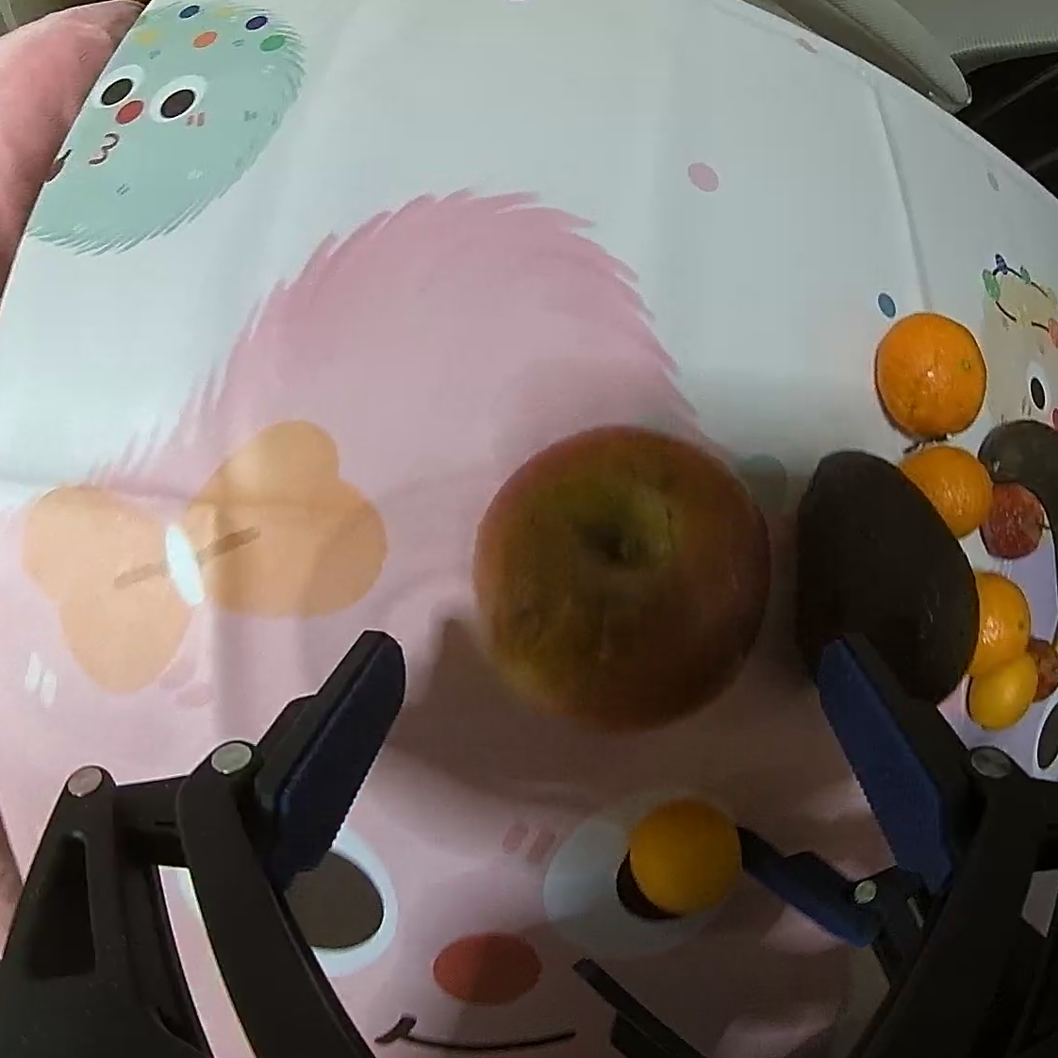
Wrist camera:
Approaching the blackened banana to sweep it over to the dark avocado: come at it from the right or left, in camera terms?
right
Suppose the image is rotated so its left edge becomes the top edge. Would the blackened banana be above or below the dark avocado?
below
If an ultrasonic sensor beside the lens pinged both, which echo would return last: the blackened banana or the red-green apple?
the blackened banana
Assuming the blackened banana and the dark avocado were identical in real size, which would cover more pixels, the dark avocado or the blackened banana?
the dark avocado
